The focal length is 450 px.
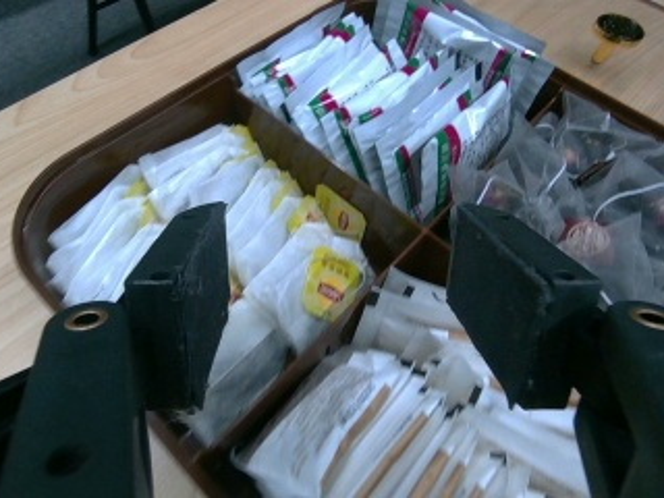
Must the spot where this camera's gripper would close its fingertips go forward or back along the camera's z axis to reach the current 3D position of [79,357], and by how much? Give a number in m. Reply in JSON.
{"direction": "back", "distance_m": 0.045}

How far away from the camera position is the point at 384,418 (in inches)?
6.06

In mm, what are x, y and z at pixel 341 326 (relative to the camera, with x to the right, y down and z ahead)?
(3, 30, 174)

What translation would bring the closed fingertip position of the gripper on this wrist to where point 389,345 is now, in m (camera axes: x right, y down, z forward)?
(0.023, 0.043, 0.072)

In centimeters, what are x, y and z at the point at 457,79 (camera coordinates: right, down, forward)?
(6.2, -8.3, 22.5)

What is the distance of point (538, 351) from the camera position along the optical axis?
0.263ft

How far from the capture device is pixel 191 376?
8.1 cm

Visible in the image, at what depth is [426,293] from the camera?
175 millimetres

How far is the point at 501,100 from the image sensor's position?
215 mm

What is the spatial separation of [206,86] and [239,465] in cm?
16.8

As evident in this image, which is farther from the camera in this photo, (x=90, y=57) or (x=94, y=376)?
(x=90, y=57)

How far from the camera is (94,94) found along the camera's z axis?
285 millimetres

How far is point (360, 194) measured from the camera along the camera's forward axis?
206 millimetres

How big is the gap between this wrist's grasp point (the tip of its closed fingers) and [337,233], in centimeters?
12.2

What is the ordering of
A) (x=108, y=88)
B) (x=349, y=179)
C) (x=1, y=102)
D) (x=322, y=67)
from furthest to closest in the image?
1. (x=1, y=102)
2. (x=108, y=88)
3. (x=322, y=67)
4. (x=349, y=179)

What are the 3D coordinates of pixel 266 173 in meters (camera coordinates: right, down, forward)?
(-0.032, -0.037, 0.221)

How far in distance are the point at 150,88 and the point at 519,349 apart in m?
0.289

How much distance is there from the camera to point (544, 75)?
0.743ft

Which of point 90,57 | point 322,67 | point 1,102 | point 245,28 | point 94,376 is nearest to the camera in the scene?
point 94,376

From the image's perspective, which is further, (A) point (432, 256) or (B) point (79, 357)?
(A) point (432, 256)

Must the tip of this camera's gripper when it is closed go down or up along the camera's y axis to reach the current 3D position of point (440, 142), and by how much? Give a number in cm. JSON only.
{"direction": "up", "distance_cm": 4.1}

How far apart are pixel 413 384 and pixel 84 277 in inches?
5.35

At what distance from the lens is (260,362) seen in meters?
0.186

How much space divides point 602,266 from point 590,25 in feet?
0.971

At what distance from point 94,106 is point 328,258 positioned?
193 mm

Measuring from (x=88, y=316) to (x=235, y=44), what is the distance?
298mm

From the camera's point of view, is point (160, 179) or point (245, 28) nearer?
point (160, 179)
